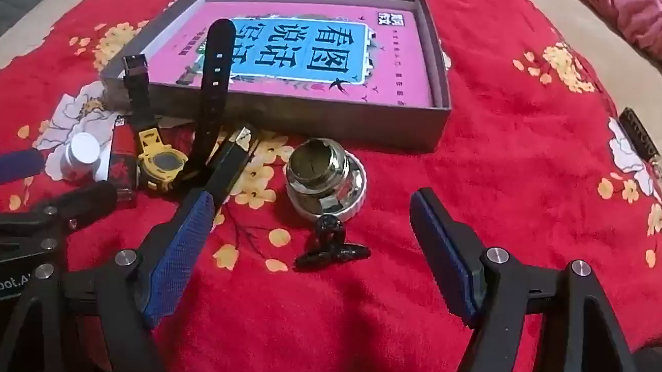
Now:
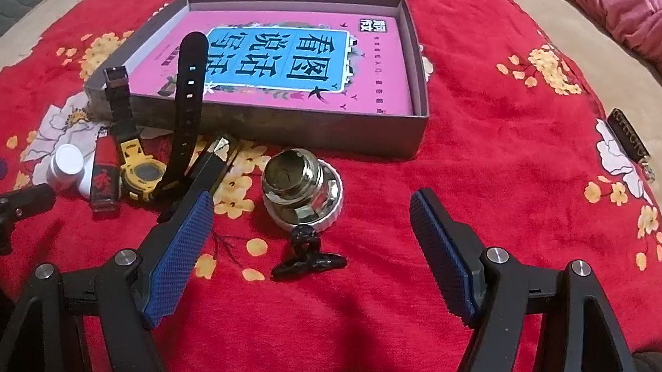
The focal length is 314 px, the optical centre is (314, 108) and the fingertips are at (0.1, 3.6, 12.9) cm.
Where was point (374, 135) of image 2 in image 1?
[396, 126]
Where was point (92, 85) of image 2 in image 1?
[109, 74]
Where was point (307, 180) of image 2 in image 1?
[334, 169]
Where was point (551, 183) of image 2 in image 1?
[565, 178]
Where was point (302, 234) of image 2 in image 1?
[327, 224]
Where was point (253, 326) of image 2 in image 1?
[275, 316]
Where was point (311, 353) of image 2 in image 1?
[334, 345]
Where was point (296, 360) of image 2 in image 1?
[317, 350]
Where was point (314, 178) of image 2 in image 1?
[340, 168]
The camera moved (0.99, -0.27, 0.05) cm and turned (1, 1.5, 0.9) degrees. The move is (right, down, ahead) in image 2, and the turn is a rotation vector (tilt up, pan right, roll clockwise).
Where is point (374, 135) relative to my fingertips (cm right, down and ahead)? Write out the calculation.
In image 1: (396, 126)
Lens distortion: small
Without the rotation = (396, 126) rotated by (-1, -1.5, -0.9) degrees = (388, 130)
Shift in x = 388 - 374 = 14 px
Pixels from centre = 388 - 314 = 74 px
Depth = (focal length · move right - pixels from centre · move ahead) / shift = (314 · 0.99 - 74 · 0.05) / 14 = (310.86 - 3.7) / 14 = 307.16 / 14 = 21.9 cm
Right of the camera = (x - centre x) · depth / focal length = (374 - 314) · 21.9 / 314 = 4.2 cm
Down from the camera = (y - centre y) · depth / focal length = (135 - 108) · 21.9 / 314 = 1.9 cm
Offset = (right, down, depth) - fingertips = (4.2, 1.9, 21.9) - (0.1, 3.6, 12.9) = (4.1, -1.7, 9.0) cm
Between the fingers? no
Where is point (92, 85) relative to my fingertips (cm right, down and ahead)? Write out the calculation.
In image 1: (109, 74)
Lens distortion: too large to triangulate
Depth by eye ≈ 25.1 cm
Right of the camera ≈ -21.7 cm
Down from the camera ≈ -2.3 cm
Offset = (right, down, depth) - fingertips = (-21.7, -2.3, 25.1) - (0.1, 3.6, 12.9) = (-21.8, -5.9, 12.2) cm
Between the fingers? no
